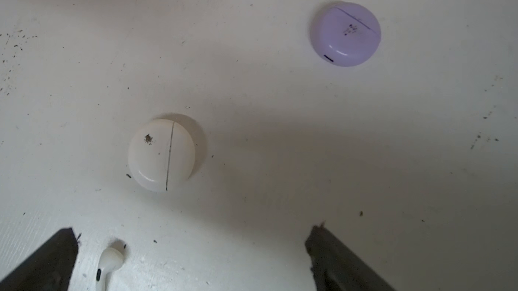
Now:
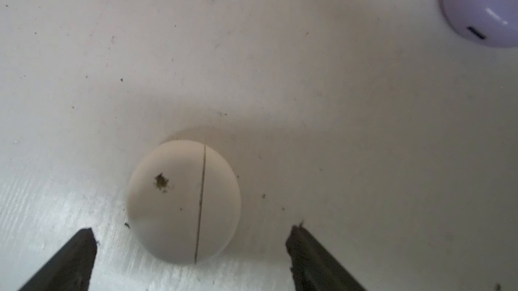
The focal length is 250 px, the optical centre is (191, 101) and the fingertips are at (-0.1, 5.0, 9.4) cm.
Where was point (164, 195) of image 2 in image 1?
[149, 146]
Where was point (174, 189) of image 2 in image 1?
[155, 142]
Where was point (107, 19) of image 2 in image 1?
[121, 54]
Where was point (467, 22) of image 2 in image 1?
[323, 52]
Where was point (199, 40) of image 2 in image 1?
[174, 65]
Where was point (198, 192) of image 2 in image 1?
[169, 144]
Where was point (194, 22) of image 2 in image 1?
[171, 55]
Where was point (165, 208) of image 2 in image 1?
[150, 154]
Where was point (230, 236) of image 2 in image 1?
[188, 173]
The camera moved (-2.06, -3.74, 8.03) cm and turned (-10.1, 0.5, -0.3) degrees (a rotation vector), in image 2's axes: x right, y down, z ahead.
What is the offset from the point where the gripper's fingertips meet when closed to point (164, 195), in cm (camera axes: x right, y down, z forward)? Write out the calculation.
Same point in image 1: (149, 146)
Lens distortion: small
Without the rotation = (149, 146) rotated by (10.1, -0.5, 0.3) degrees = (147, 101)
Shift in y = 101 - 195 = -94 px
Pixels from centre = 101 - 101 = 0 px
Depth = (focal length * move down - pixels from centre * move ahead) / shift = (250 * (-3.74) - 0 * 8.03) / (-94) = (-935 - 0) / (-94) = -935 / (-94) = 9.9 cm
Right of the camera ≈ -1.1 cm
Down from the camera ≈ 3.5 cm
Offset = (right, down, depth) - fingertips = (-1.1, 3.5, 9.9) - (-0.1, 5.0, 9.4) = (-1.0, -1.5, 0.5) cm
Would the fingertips close on that exact spot? maybe
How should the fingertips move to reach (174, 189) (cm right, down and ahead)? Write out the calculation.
Same point in image 1: (155, 142)
Lens distortion: small
Without the rotation = (155, 142) rotated by (10.1, -0.5, 0.3) degrees = (153, 97)
Shift in y = 97 - 189 = -92 px
Pixels from centre = 97 - 101 = -4 px
Depth = (focal length * move down - pixels from centre * move ahead) / shift = (250 * (-3.74) - (-4) * 8.03) / (-92) = (-935 - (-32.12)) / (-92) = -902.88 / (-92) = 9.8 cm
Right of the camera ≈ -0.7 cm
Down from the camera ≈ 3.3 cm
Offset = (right, down, depth) - fingertips = (-0.7, 3.3, 9.8) - (-0.1, 5.0, 9.4) = (-0.6, -1.7, 0.4) cm
Would the fingertips close on that exact spot? maybe
